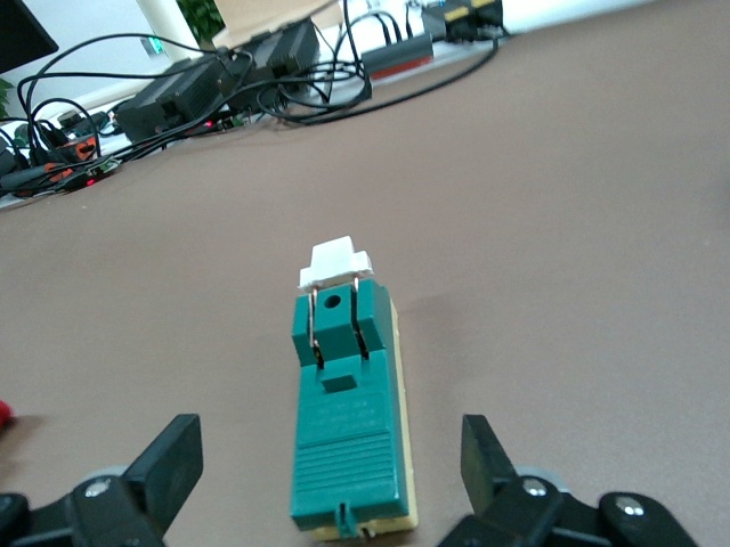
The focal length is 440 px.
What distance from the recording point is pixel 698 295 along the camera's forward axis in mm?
212

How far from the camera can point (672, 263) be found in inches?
9.05

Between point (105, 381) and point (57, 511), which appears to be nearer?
point (57, 511)

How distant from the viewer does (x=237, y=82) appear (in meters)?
0.626

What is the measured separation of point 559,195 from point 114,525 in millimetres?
298

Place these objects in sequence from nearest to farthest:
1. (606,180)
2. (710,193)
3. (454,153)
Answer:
(710,193) < (606,180) < (454,153)

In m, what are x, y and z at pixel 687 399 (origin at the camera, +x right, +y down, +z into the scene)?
(0.130, 0.049, 0.179)

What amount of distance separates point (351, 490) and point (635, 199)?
241mm

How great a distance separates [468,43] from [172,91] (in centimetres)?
44.4

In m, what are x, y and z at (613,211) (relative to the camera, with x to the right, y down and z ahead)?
(0.152, -0.042, 0.272)

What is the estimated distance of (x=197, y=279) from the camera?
1.176 ft

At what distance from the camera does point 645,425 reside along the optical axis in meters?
0.176

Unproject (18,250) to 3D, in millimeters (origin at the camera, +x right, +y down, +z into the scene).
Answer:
(-421, -34, 527)

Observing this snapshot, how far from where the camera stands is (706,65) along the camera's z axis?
36.4cm

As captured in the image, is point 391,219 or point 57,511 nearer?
point 57,511

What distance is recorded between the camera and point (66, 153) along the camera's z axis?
2.423 feet

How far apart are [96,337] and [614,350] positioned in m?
0.353

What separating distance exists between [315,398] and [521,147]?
0.888 feet

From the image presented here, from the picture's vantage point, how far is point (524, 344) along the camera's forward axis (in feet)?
0.728

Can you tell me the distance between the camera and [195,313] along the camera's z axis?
325mm

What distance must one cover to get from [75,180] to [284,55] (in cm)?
35.3

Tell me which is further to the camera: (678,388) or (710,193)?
(710,193)

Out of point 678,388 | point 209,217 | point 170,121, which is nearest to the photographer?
point 678,388
